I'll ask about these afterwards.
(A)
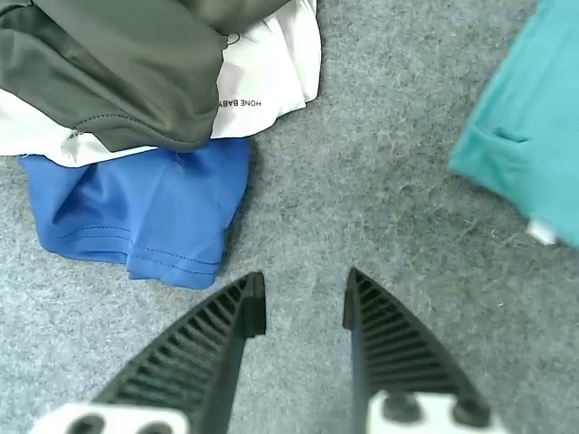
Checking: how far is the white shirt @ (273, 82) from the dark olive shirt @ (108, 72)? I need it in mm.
Estimated: 92 mm.

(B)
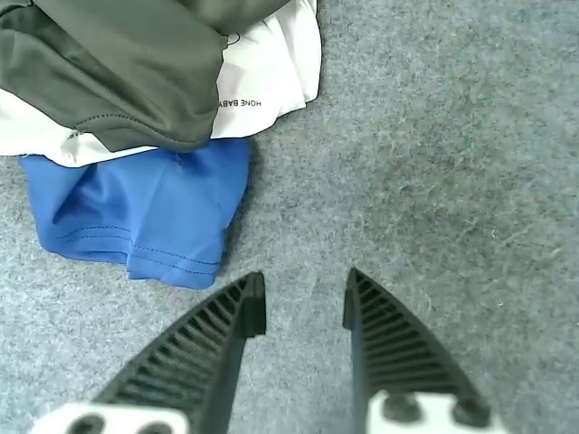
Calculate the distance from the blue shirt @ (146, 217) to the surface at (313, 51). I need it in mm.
I get 149 mm.

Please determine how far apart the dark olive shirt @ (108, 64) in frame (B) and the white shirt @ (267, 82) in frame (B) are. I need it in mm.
roughly 89 mm

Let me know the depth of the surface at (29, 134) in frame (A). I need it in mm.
Roughly 235 mm.

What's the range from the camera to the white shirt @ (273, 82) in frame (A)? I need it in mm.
It's 249 mm away.

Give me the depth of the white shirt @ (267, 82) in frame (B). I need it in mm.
Depth: 248 mm.

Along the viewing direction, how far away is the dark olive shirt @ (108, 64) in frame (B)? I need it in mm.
Maybe 200 mm.

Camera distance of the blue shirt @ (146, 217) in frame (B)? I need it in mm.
Roughly 233 mm from the viewpoint.

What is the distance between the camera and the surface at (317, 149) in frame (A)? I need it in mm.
Maybe 272 mm.

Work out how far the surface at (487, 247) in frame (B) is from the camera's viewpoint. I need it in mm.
Somewhere near 261 mm.

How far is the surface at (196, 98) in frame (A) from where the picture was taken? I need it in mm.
Approximately 211 mm.

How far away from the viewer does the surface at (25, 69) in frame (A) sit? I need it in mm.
Around 211 mm.

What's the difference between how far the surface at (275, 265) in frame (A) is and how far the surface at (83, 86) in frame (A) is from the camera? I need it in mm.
Roughly 50 mm.

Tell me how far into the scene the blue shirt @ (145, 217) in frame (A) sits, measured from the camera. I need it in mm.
233 mm, roughly.

